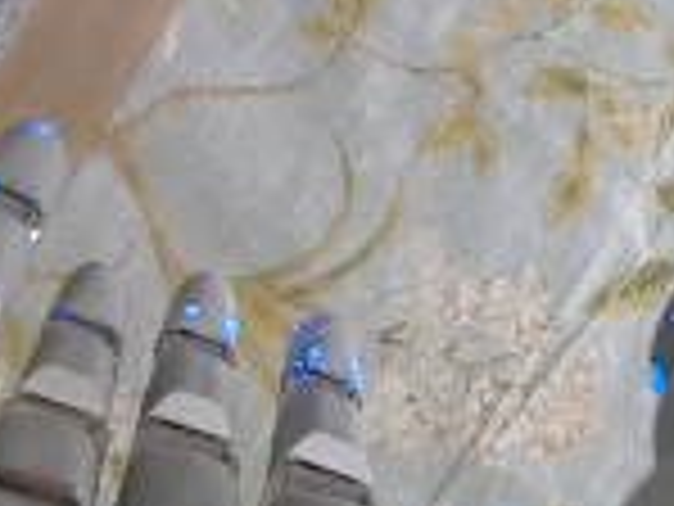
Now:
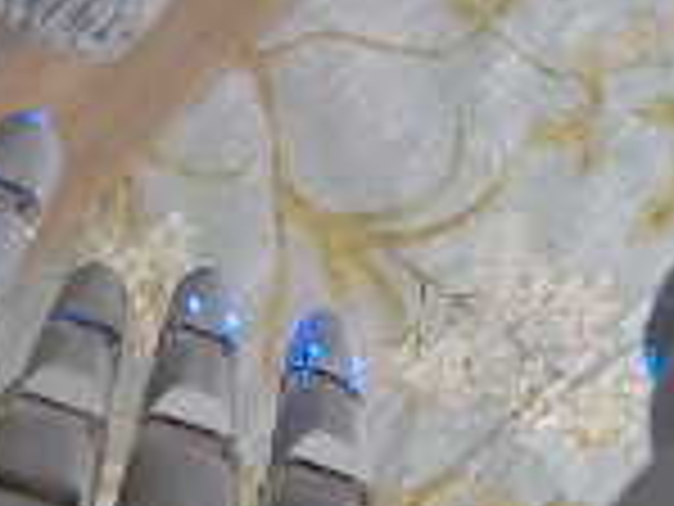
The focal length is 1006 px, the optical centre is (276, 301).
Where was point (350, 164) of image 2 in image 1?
[237, 224]
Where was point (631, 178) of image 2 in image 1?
[531, 161]
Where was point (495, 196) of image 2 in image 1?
[396, 218]
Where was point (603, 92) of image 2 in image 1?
[482, 79]
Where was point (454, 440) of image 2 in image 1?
[417, 484]
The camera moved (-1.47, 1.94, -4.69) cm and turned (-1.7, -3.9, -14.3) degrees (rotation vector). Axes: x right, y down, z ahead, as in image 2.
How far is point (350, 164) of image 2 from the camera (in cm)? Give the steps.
Match in image 1: (237, 224)
Lens distortion: small, but non-square pixels can throw off triangulation
Estimated depth ≈ 55.7 cm
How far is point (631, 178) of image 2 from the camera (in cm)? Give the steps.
Match in image 1: (531, 161)
Lens distortion: small, but non-square pixels can throw off triangulation
Estimated depth ≈ 54.4 cm
